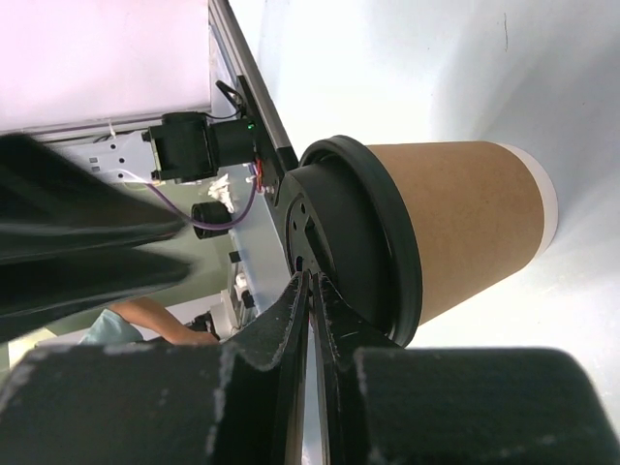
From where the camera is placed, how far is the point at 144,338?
113.2 centimetres

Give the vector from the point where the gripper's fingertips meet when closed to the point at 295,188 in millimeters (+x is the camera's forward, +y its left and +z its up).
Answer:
(-6, 6, 34)

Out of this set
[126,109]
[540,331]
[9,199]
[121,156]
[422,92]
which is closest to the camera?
[9,199]

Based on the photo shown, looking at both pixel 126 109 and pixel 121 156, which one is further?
pixel 126 109

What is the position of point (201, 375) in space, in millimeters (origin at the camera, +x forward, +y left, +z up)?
(33, 10, -12)

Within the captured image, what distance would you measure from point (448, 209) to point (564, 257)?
7.2cm

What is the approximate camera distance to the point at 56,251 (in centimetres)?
12.9

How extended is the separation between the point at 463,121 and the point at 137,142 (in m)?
0.399

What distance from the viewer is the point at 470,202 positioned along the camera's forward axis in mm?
139

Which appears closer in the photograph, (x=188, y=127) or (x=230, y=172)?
(x=188, y=127)

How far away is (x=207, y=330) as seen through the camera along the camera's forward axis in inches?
44.39

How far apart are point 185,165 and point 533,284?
16.64 inches

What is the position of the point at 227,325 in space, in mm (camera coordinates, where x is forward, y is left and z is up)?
(1121, 259, -268)

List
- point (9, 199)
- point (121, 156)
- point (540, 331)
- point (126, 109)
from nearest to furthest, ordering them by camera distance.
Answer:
1. point (9, 199)
2. point (540, 331)
3. point (121, 156)
4. point (126, 109)

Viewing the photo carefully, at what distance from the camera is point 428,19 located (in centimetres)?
20.6

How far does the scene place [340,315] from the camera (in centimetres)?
9.8

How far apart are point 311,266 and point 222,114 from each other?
27.35 inches

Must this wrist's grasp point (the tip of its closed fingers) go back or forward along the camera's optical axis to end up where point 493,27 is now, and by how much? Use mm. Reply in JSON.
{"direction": "forward", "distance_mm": 22}

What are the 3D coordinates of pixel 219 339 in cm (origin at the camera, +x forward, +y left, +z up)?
(111.2, 28.0, -30.9)

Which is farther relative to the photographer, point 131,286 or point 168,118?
point 168,118

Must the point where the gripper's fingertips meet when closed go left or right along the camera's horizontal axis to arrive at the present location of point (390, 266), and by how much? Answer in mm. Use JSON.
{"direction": "right", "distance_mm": 26}

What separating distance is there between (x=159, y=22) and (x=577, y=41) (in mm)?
717

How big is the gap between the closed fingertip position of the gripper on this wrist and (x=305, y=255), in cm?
0.9

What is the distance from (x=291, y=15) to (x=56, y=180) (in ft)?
0.987

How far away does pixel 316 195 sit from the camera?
0.433 feet

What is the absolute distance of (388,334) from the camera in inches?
5.24

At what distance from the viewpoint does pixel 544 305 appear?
179mm
